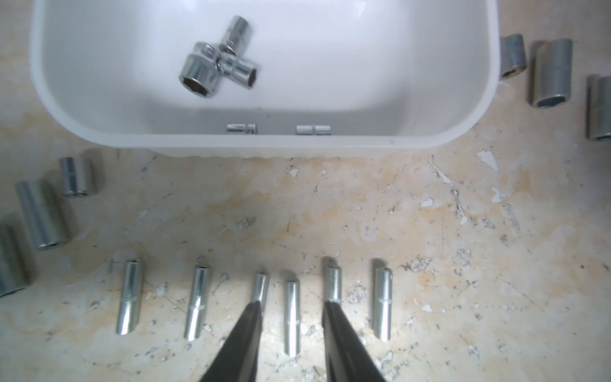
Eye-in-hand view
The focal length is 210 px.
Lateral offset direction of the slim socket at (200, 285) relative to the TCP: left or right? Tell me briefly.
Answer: From what I can see, left.
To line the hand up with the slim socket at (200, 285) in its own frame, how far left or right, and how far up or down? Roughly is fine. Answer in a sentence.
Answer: Move 7 cm to the left and 4 cm down.
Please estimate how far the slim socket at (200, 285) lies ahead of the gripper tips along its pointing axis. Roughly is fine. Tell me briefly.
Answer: 5 cm from the fingertips.
